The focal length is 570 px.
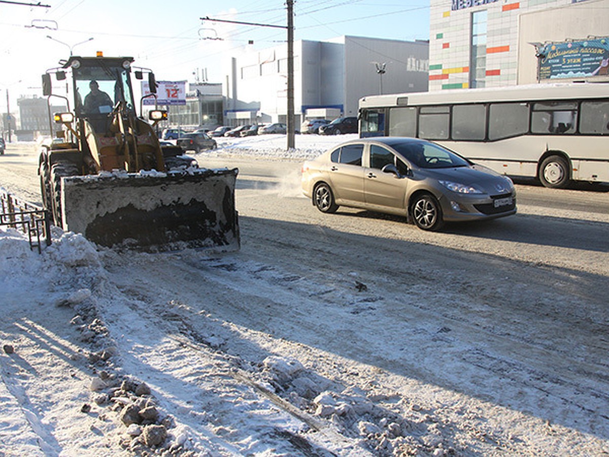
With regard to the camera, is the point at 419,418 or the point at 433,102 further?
the point at 433,102

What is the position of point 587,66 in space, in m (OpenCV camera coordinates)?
(15.69, -8.95, 31.75)

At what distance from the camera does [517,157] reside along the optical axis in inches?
677

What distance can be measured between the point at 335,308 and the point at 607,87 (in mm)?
12952

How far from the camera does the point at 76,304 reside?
5902 millimetres

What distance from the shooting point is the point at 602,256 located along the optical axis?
7.89 metres

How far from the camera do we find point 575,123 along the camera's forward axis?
52.0 ft

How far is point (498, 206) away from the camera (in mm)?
9734

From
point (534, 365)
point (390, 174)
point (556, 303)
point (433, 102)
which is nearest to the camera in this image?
point (534, 365)

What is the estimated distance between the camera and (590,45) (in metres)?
31.3

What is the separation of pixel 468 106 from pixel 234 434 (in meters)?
16.5

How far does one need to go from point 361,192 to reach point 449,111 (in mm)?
9075

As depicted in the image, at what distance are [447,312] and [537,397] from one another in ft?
5.81

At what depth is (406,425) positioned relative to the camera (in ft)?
12.2

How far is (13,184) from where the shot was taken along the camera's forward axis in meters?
19.5

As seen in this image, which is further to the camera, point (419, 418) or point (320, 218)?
point (320, 218)

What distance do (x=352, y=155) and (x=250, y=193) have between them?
4.74 meters

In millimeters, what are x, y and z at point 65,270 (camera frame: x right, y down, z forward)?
(-2843, 504, 6816)

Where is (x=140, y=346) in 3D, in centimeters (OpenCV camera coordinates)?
(-140, 101, 491)

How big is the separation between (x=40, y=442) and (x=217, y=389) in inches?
46.6

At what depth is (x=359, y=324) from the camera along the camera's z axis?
5.49 m

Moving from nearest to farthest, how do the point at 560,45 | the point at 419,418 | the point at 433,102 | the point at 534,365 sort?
the point at 419,418 < the point at 534,365 < the point at 433,102 < the point at 560,45

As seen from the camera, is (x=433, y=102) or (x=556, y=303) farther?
(x=433, y=102)
